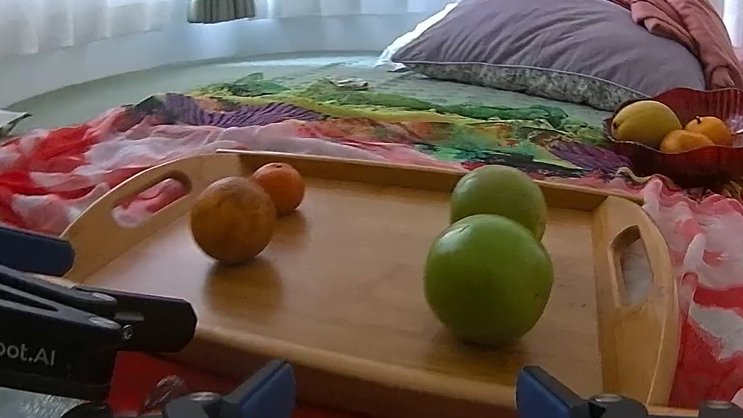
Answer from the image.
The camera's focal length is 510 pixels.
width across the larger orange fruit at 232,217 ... 5 centimetres
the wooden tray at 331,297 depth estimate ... 27 centimetres
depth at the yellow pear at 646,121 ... 51 centimetres
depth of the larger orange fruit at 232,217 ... 27 centimetres
